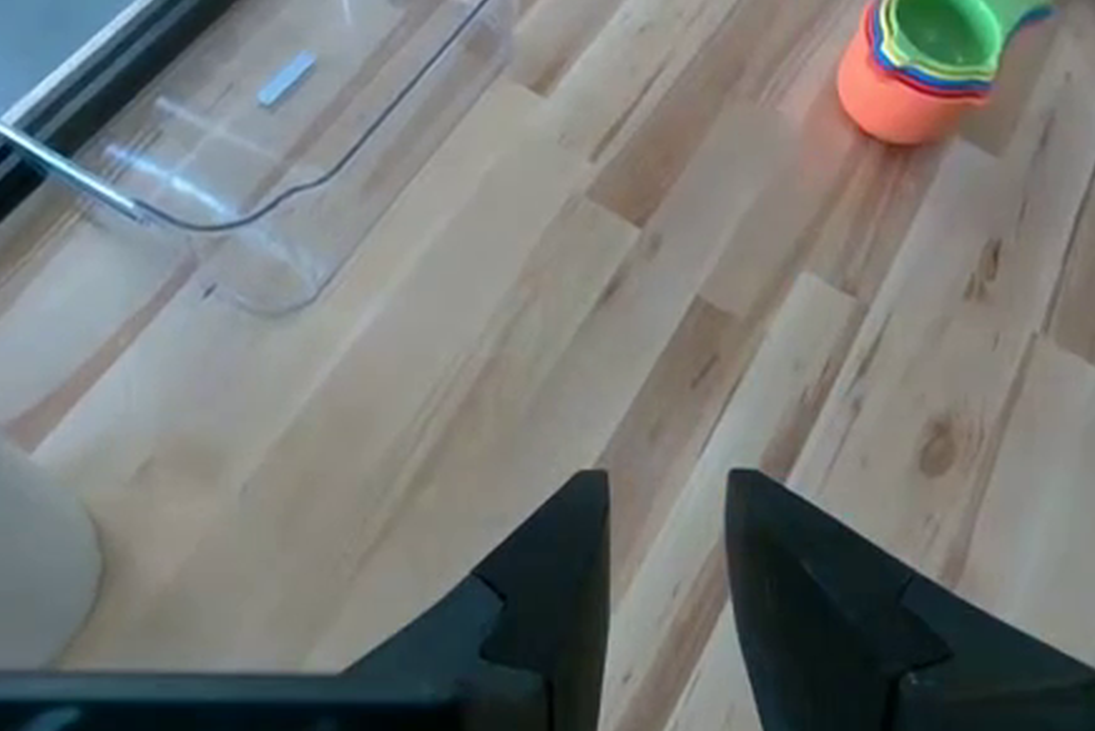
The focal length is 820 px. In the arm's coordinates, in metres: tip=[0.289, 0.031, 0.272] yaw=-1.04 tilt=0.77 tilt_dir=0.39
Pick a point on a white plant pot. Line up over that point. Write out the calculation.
White plant pot: at (8, 596)
Where the gripper would land: (543, 663)
Offset right in the picture ≈ -0.185 m
Offset up in the picture ≈ 0.012 m
Picture right, in the arm's axes = (cos(yaw), sin(yaw)) = (cos(-1.04), sin(-1.04)) = (0.506, -0.862)
Picture up, in the arm's axes = (-sin(yaw), cos(yaw)) = (0.862, 0.506)
Move = offset right · picture right + offset up · picture up = -0.185 · (0.506, -0.862) + 0.012 · (0.862, 0.506) = (-0.083, 0.166) m
Goal = tip + move = (0.289, 0.031) + (-0.083, 0.166) = (0.206, 0.197) m
Length of the move = √((-0.083)² + 0.166²) = 0.186 m
Already lined up (within 0.02 m)? 0.186 ≥ 0.02, so no
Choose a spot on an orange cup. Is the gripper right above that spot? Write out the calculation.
Orange cup: at (890, 109)
Where the gripper would land: (543, 663)
Offset right in the picture ≈ 0.189 m
Offset up in the picture ≈ 0.301 m
Picture right, in the arm's axes = (cos(yaw), sin(yaw)) = (cos(-1.04), sin(-1.04)) = (0.506, -0.862)
Picture up, in the arm's axes = (-sin(yaw), cos(yaw)) = (0.862, 0.506)
Move = offset right · picture right + offset up · picture up = 0.189 · (0.506, -0.862) + 0.301 · (0.862, 0.506) = (0.355, -0.011) m
Goal = tip + move = (0.289, 0.031) + (0.355, -0.011) = (0.644, 0.020) m
Length of the move = √(0.355² + (-0.011)²) = 0.355 m
Lined up (within 0.02 m)? 0.355 ≥ 0.02, so no
